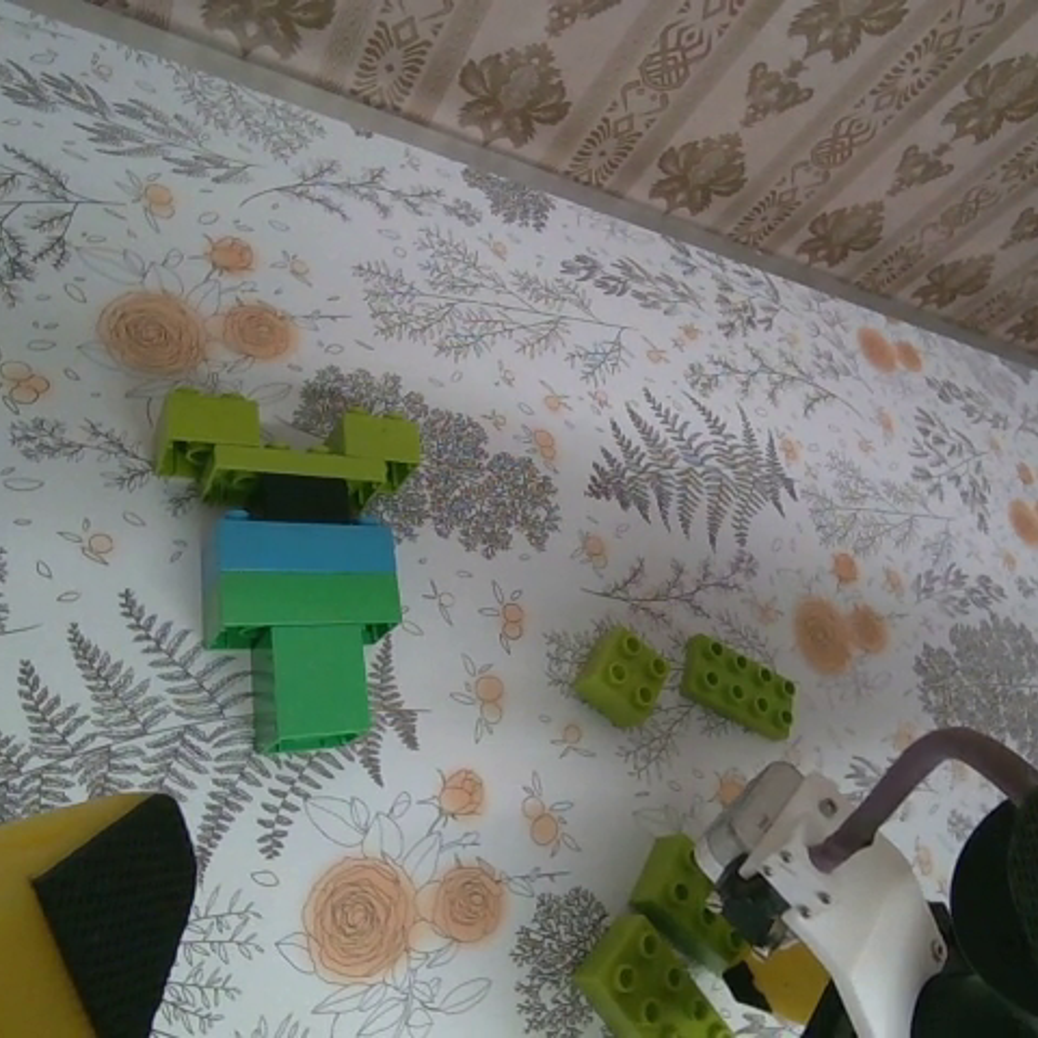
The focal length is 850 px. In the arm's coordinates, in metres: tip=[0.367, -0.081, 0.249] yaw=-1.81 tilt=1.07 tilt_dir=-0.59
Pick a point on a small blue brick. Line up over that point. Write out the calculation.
Small blue brick: at (251, 546)
Where the gripper would land: (209, 940)
Gap right in the image ~ -0.016 m, after correcting for the viewing angle (in raw pixels, the point is right of the landing spot)
Gap up in the image ~ 0.121 m
Image right, in the arm's axes = (cos(yaw), sin(yaw)) = (cos(-1.81), sin(-1.81)) = (-0.237, -0.972)
Image up, in the arm's axes = (-sin(yaw), cos(yaw)) = (0.972, -0.237)
Move = gap right * image right + gap up * image up = -0.016 * (-0.237, -0.972) + 0.121 * (0.972, -0.237) = (0.121, -0.013) m
Target = tip + move = (0.367, -0.081) + (0.121, -0.013) = (0.488, -0.094) m
Distance to move = sqrt(0.121**2 + (-0.013)**2) = 0.122 m
Lined up before moving (within 0.02 m)? 0.122 >= 0.02, so no
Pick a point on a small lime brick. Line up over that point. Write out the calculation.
Small lime brick: at (621, 680)
Where the gripper would land: (209, 940)
Gap right in the image ~ 0.144 m
Gap up in the image ~ 0.104 m
Image right, in the arm's axes = (cos(yaw), sin(yaw)) = (cos(-1.81), sin(-1.81)) = (-0.237, -0.972)
Image up, in the arm's axes = (-sin(yaw), cos(yaw)) = (0.972, -0.237)
Move = gap right * image right + gap up * image up = 0.144 * (-0.237, -0.972) + 0.104 * (0.972, -0.237) = (0.067, -0.165) m
Target = tip + move = (0.367, -0.081) + (0.067, -0.165) = (0.434, -0.246) m
Distance to move = sqrt(0.067**2 + (-0.165)**2) = 0.178 m
Lined up before moving (within 0.02 m)? 0.178 >= 0.02, so no
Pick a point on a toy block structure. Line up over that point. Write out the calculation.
Toy block structure: at (721, 680)
Where the gripper would land: (209, 940)
Gap right in the image ~ 0.208 m
Gap up in the image ~ 0.118 m
Image right, in the arm's axes = (cos(yaw), sin(yaw)) = (cos(-1.81), sin(-1.81)) = (-0.237, -0.972)
Image up, in the arm's axes = (-sin(yaw), cos(yaw)) = (0.972, -0.237)
Move = gap right * image right + gap up * image up = 0.208 * (-0.237, -0.972) + 0.118 * (0.972, -0.237) = (0.065, -0.230) m
Target = tip + move = (0.367, -0.081) + (0.065, -0.230) = (0.432, -0.311) m
Distance to move = sqrt(0.065**2 + (-0.230)**2) = 0.239 m
Lined up before moving (within 0.02 m)? 0.239 >= 0.02, so no
